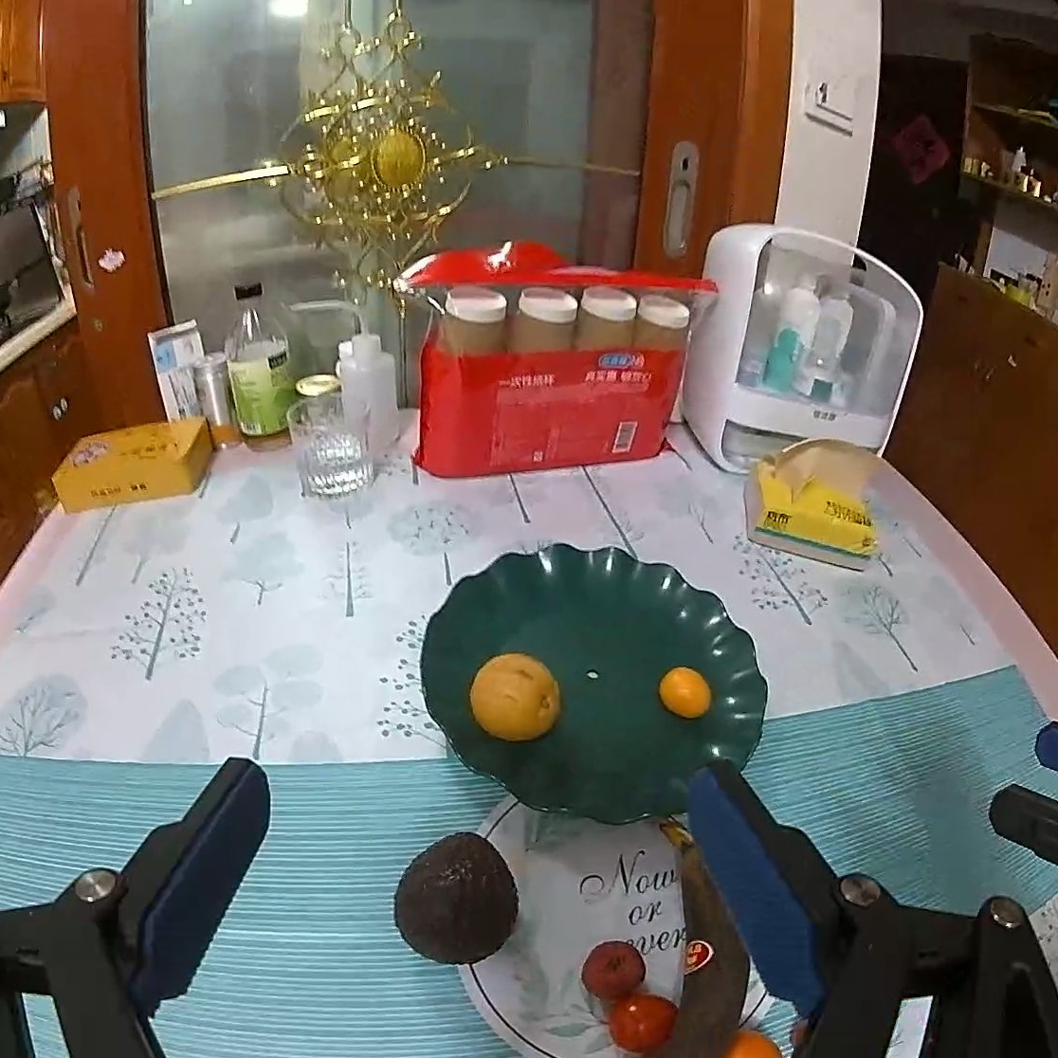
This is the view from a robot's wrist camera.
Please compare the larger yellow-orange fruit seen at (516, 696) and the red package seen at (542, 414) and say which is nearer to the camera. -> From the camera's viewpoint, the closer of the larger yellow-orange fruit seen at (516, 696) and the red package seen at (542, 414) is the larger yellow-orange fruit.
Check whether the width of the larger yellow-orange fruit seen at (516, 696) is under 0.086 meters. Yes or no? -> yes
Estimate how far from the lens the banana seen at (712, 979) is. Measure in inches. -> In this image, the depth of the banana seen at (712, 979) is roughly 8.7 inches.
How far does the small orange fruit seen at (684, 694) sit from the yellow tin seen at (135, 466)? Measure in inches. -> A straight line from the yellow tin seen at (135, 466) to the small orange fruit seen at (684, 694) would be 22.7 inches long.
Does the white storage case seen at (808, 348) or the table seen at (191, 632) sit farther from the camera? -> Looking at the white storage case seen at (808, 348) and the table seen at (191, 632), the one further back is the white storage case.
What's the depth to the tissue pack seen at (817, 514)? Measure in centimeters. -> Along the camera's viewing axis, the tissue pack seen at (817, 514) is 48.6 centimeters out.
